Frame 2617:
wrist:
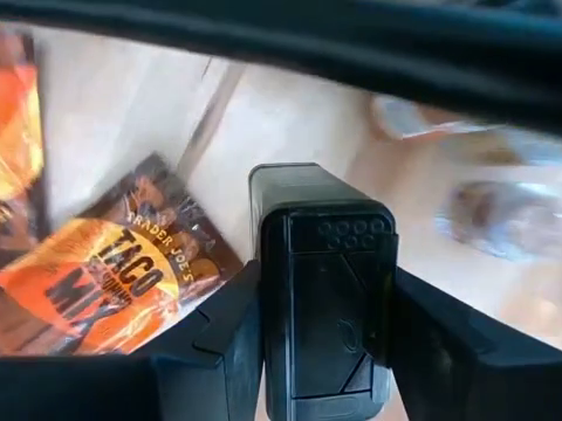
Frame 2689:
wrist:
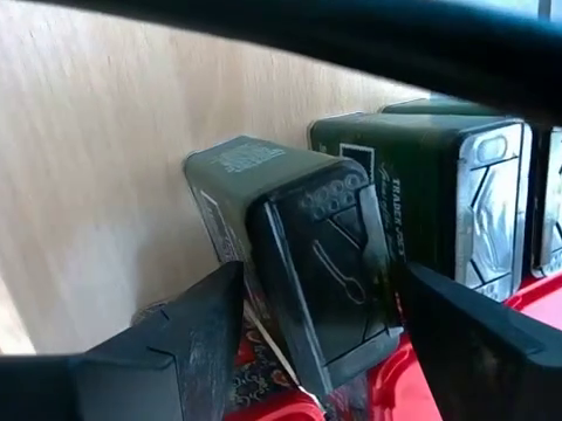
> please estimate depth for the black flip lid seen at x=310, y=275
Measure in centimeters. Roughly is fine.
9 centimetres
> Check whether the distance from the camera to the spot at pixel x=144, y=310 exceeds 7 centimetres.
yes
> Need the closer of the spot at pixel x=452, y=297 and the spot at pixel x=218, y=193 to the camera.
the spot at pixel x=452, y=297
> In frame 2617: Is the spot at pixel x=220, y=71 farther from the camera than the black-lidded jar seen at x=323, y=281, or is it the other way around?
the spot at pixel x=220, y=71
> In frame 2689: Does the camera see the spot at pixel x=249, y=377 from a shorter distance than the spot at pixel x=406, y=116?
yes
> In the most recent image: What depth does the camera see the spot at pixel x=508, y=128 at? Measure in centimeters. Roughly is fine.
10 centimetres
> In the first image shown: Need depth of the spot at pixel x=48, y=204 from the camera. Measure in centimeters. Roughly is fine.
21 centimetres
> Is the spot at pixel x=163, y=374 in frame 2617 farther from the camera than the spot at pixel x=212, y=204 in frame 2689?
no
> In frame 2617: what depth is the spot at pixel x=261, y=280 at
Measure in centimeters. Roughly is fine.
9 centimetres
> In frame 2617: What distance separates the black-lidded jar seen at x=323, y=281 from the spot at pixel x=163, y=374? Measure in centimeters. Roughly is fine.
5 centimetres
